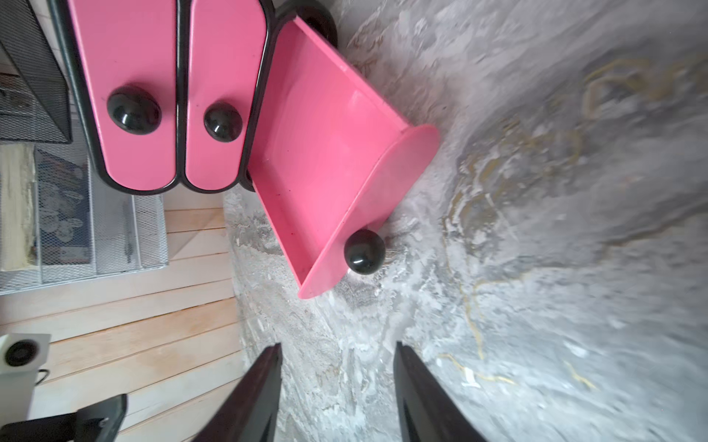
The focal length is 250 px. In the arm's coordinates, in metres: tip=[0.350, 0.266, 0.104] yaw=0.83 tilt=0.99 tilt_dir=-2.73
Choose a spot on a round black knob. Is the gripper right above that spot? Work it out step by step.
Round black knob: pixel (134, 109)
Spot straight below the gripper: (468, 297)
Error right in the image ≈ -0.155 m
Error up in the image ≈ 0.110 m
Image right, in the arm's axes = (cos(yaw), sin(yaw)) = (cos(0.83), sin(0.83)) = (0.675, 0.738)
Image up, in the arm's axes = (-sin(yaw), cos(yaw)) = (-0.738, 0.675)
Move = error right × image right + error up × image up = -0.155 × (0.675, 0.738) + 0.110 × (-0.738, 0.675) = (-0.186, -0.040) m
Goal = tip + move = (0.350, 0.266) + (-0.186, -0.040) = (0.164, 0.226) m
Distance to move = √((-0.186)² + (-0.040)²) = 0.190 m
Lined up (within 0.02 m)? 0.190 ≥ 0.02, so no
